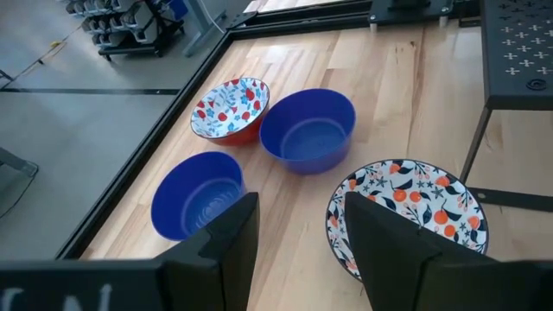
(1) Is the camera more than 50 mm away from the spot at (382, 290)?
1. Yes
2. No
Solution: 1. Yes
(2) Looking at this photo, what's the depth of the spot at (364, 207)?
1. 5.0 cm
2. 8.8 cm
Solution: 2. 8.8 cm
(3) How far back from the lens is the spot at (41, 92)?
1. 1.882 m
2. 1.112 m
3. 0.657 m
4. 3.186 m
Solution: 4. 3.186 m
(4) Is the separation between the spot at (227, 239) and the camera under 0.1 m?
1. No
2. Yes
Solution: 2. Yes
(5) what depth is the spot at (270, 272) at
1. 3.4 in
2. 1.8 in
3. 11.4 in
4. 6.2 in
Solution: 3. 11.4 in
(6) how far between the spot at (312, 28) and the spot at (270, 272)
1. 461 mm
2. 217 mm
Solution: 1. 461 mm
